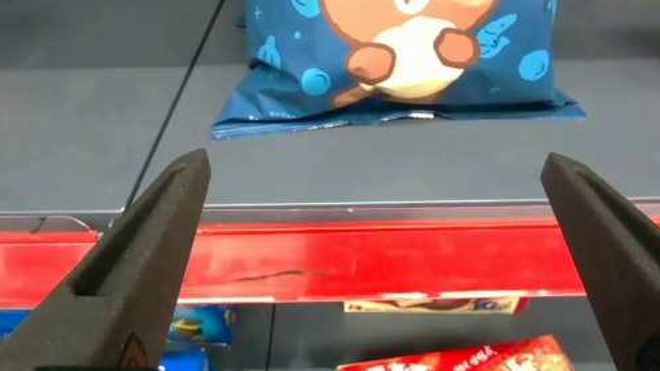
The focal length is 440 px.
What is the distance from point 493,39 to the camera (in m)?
0.20

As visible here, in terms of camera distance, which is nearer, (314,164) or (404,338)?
(314,164)

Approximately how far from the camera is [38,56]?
322mm

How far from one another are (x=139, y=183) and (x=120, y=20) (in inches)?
8.14

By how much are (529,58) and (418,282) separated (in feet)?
0.40

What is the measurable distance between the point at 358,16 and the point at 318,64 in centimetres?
2.9

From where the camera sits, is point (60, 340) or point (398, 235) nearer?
point (60, 340)

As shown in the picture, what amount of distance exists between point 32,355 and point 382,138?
19.0cm

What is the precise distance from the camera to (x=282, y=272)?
20.7 centimetres

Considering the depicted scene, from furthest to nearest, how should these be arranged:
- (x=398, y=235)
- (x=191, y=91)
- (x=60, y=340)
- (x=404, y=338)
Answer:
(x=404, y=338)
(x=191, y=91)
(x=398, y=235)
(x=60, y=340)

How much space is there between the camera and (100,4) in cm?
38.4

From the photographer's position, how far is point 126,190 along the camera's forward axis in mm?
216

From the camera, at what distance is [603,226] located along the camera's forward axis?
91 millimetres

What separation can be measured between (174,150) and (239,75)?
7.9 centimetres

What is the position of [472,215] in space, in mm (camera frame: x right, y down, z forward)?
(65, 13, 196)

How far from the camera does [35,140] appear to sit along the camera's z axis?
250mm

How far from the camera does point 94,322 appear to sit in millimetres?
70

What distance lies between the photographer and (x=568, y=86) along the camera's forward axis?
26.2 cm

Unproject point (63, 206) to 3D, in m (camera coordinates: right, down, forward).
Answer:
(-0.126, 0.010, 0.212)

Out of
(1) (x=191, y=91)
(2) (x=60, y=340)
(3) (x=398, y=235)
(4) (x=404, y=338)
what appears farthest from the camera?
(4) (x=404, y=338)

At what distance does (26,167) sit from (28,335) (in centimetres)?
20.3

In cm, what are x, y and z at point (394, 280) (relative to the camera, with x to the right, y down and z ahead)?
(3.1, 4.5, 20.7)

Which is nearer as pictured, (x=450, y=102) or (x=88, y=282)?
(x=88, y=282)
